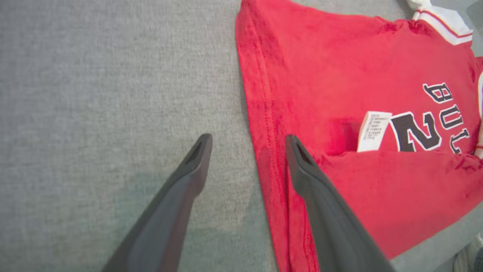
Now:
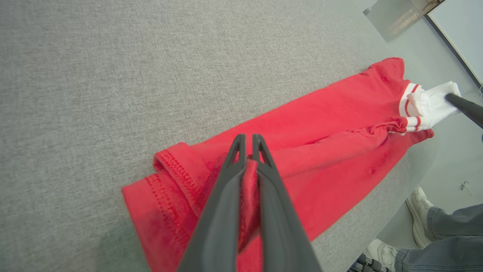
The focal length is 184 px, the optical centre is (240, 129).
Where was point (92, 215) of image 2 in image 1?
[230, 179]
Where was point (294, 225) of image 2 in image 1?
on the gripper
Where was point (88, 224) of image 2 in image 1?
[226, 187]
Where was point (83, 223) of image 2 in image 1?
[222, 185]
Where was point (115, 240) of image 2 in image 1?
[246, 207]
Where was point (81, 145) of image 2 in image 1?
[224, 112]
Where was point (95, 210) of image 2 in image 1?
[233, 175]
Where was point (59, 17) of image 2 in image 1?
out of view
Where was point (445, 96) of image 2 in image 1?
out of view
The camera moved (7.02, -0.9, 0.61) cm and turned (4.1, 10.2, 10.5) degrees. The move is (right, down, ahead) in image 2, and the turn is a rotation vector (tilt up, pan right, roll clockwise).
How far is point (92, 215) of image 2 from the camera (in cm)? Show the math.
Same point in image 1: (230, 179)
Lens distortion: too large to triangulate
Depth by eye ~ 10.9 cm
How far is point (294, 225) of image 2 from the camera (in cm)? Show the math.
Same point in image 1: it moves with the camera, so can't triangulate
Depth by eye ~ 6.0 cm
